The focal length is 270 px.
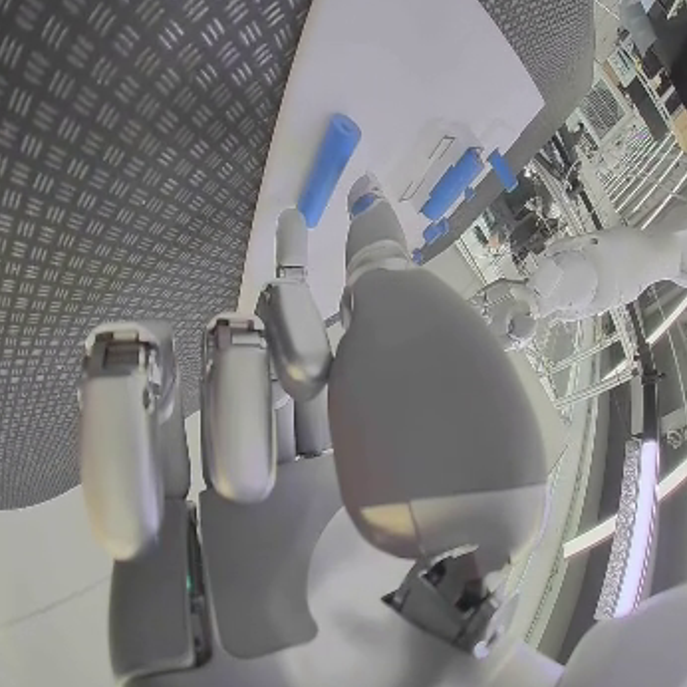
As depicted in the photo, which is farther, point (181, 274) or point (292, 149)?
point (181, 274)

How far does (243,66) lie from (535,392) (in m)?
1.58

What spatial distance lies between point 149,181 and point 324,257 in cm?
15.9

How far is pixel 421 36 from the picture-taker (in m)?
0.08

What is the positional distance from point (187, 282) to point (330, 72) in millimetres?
118

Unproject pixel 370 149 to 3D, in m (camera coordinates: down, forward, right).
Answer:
(-0.088, 0.136, 0.016)

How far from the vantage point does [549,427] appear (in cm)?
120.8

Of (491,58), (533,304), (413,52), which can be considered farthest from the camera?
(533,304)

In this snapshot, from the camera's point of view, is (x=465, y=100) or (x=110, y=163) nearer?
(x=110, y=163)

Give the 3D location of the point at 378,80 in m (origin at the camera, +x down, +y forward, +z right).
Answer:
(-0.094, 0.095, 0.017)

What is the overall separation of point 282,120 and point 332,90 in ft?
0.08

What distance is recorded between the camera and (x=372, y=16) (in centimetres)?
6.7

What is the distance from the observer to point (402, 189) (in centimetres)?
19.1

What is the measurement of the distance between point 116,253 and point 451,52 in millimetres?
184

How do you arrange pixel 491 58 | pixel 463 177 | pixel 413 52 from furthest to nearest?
1. pixel 463 177
2. pixel 491 58
3. pixel 413 52

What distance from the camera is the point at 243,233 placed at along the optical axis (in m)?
0.14

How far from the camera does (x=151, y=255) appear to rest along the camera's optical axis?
0.337 feet

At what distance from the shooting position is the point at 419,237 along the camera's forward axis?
367mm

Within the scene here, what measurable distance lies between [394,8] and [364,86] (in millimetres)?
31

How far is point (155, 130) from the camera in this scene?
6.1 centimetres

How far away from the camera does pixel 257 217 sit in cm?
12.9

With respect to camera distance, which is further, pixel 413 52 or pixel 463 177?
pixel 463 177

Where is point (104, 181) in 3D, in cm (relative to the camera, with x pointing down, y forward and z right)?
(-4.0, 6.0, -8.1)
